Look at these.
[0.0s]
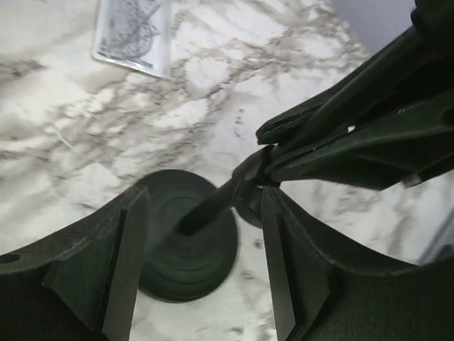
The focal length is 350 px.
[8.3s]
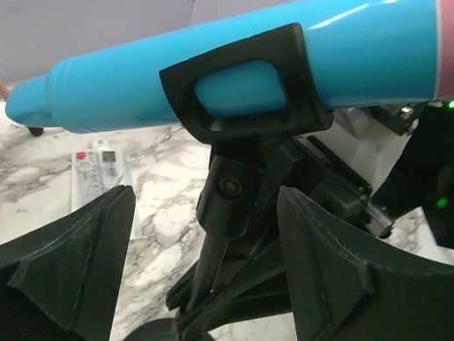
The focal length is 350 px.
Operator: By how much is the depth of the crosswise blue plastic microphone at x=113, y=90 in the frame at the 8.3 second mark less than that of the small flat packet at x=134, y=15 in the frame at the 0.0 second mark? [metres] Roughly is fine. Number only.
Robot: 0.26
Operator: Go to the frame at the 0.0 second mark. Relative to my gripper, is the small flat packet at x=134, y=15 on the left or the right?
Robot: left
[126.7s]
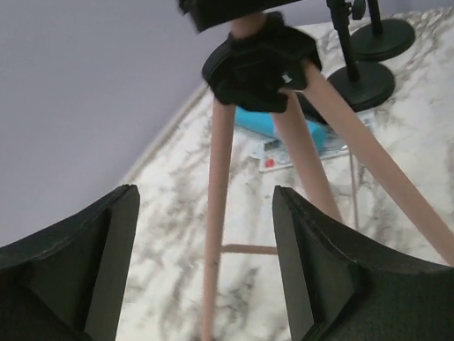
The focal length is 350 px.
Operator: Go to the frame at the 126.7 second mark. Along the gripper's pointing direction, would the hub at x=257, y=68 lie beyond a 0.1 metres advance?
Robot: no
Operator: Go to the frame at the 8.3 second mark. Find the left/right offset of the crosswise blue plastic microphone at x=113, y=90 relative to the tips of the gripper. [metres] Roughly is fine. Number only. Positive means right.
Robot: -0.03
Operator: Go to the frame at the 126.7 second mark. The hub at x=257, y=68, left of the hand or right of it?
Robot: right
